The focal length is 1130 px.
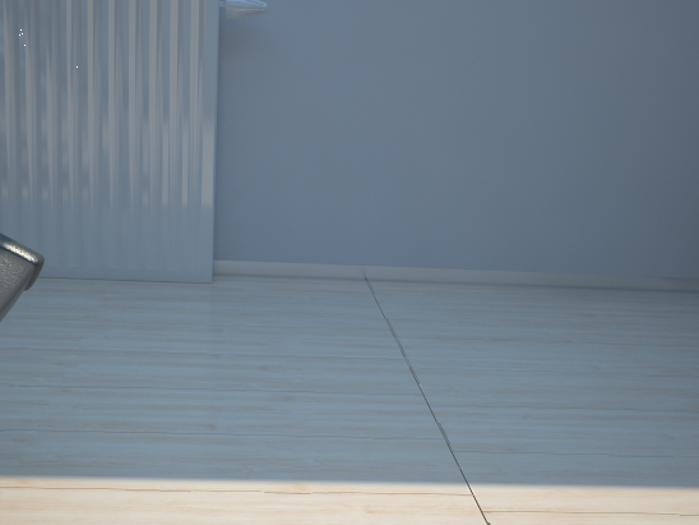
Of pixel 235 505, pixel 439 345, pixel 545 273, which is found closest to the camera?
pixel 235 505

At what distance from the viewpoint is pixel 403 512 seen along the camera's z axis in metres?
1.66

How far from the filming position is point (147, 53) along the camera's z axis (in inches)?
117

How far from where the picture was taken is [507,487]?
70.0 inches

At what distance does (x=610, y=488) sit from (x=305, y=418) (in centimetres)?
57

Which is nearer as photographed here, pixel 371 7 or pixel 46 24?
pixel 46 24

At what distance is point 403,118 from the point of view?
3190mm

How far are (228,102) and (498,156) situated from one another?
77 cm

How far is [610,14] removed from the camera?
3.19 m

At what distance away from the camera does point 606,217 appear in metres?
3.30

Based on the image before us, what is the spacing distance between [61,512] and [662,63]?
228cm

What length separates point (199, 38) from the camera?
2979mm

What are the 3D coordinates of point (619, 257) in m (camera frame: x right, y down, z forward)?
(0.79, -0.01, 3.33)

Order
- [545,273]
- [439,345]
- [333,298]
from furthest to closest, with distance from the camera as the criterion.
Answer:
[545,273], [333,298], [439,345]

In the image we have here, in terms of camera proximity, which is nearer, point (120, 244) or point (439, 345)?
point (439, 345)

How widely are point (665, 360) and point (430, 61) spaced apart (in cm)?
109

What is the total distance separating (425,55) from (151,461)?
1710 mm

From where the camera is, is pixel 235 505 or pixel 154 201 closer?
pixel 235 505

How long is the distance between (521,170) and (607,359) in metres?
0.84

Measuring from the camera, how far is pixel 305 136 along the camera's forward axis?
125 inches

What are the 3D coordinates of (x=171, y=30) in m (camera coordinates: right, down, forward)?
(-0.46, -0.60, 2.97)

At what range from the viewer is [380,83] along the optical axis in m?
3.17

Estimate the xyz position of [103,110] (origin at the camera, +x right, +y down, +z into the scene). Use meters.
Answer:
(-0.64, -0.39, 2.99)
